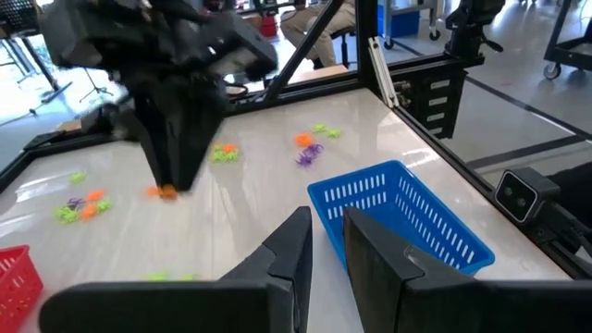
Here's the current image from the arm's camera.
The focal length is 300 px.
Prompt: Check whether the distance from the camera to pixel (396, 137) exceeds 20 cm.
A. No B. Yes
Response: B. Yes

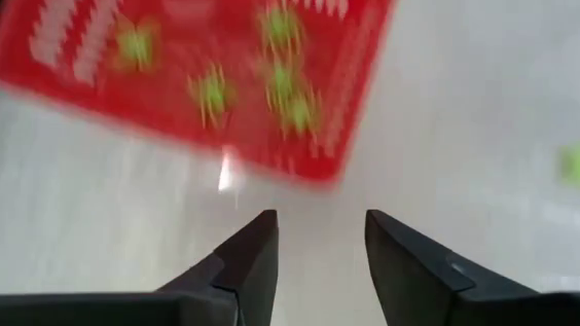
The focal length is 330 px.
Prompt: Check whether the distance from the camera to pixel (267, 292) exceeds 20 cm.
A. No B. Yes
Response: A. No

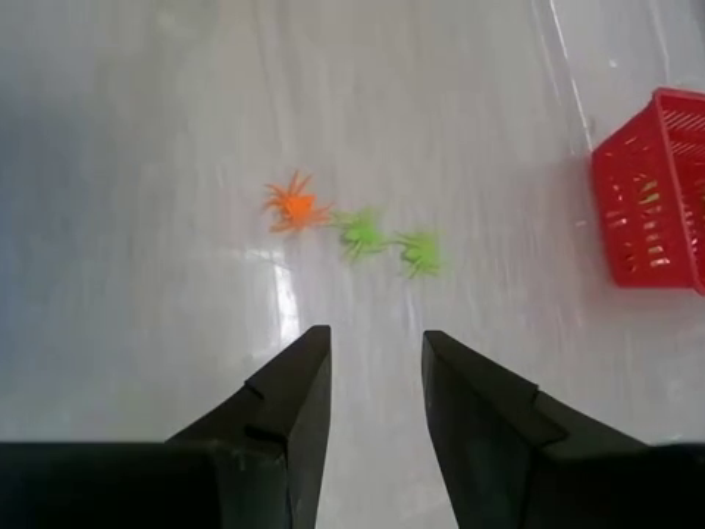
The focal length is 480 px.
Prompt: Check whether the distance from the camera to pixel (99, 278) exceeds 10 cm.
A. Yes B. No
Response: A. Yes

